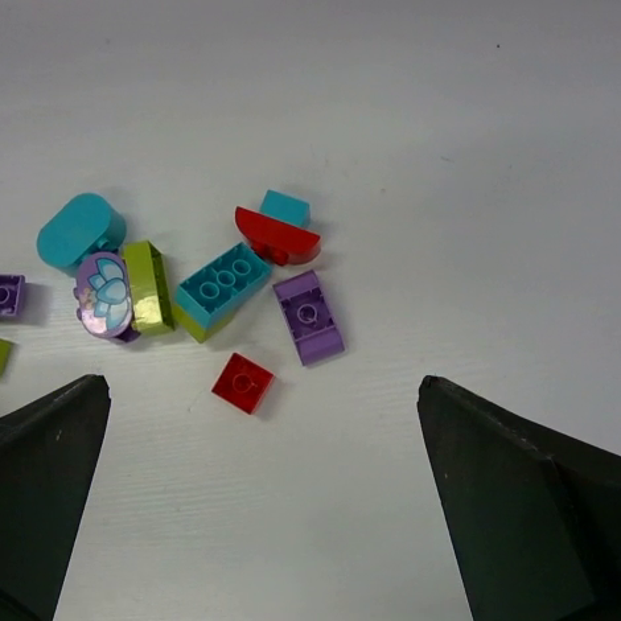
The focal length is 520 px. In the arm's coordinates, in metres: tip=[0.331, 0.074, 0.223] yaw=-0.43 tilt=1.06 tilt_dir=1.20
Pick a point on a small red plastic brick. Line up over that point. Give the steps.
Small red plastic brick: pixel (242, 383)
Going straight down, the gripper lands at: (298, 407)
Gap right in the image ~ -0.038 m
Gap up in the image ~ 0.016 m
Image right, in the arm's axes = (cos(yaw), sin(yaw)) = (cos(-0.43), sin(-0.43)) = (0.909, -0.417)
Image up, in the arm's axes = (-sin(yaw), cos(yaw)) = (0.417, 0.909)
Move = gap right * image right + gap up * image up = -0.038 * (0.909, -0.417) + 0.016 * (0.417, 0.909) = (-0.028, 0.030) m
Target = tip + move = (0.331, 0.074) + (-0.028, 0.030) = (0.303, 0.104) m
Distance to move = sqrt((-0.028)**2 + 0.030**2) = 0.041 m
Lined up to begin with (within 0.02 m)? 0.041 >= 0.02, so no
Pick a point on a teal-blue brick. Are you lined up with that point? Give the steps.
Teal-blue brick: pixel (216, 291)
Going straight down, the gripper lands at: (298, 407)
Gap right in the image ~ -0.052 m
Gap up in the image ~ 0.076 m
Image right, in the arm's axes = (cos(yaw), sin(yaw)) = (cos(-0.43), sin(-0.43)) = (0.909, -0.417)
Image up, in the arm's axes = (-sin(yaw), cos(yaw)) = (0.417, 0.909)
Move = gap right * image right + gap up * image up = -0.052 * (0.909, -0.417) + 0.076 * (0.417, 0.909) = (-0.016, 0.091) m
Target = tip + move = (0.331, 0.074) + (-0.016, 0.091) = (0.315, 0.165) m
Distance to move = sqrt((-0.016)**2 + 0.091**2) = 0.092 m
Lined up (within 0.02 m)? 0.092 >= 0.02, so no
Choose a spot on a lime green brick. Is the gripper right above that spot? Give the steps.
Lime green brick: pixel (146, 263)
Going straight down, the gripper lands at: (298, 407)
Gap right in the image ~ -0.104 m
Gap up in the image ~ 0.099 m
Image right, in the arm's axes = (cos(yaw), sin(yaw)) = (cos(-0.43), sin(-0.43)) = (0.909, -0.417)
Image up, in the arm's axes = (-sin(yaw), cos(yaw)) = (0.417, 0.909)
Move = gap right * image right + gap up * image up = -0.104 * (0.909, -0.417) + 0.099 * (0.417, 0.909) = (-0.053, 0.133) m
Target = tip + move = (0.331, 0.074) + (-0.053, 0.133) = (0.278, 0.207) m
Distance to move = sqrt((-0.053)**2 + 0.133**2) = 0.143 m
Lined up (within 0.02 m)? 0.143 >= 0.02, so no
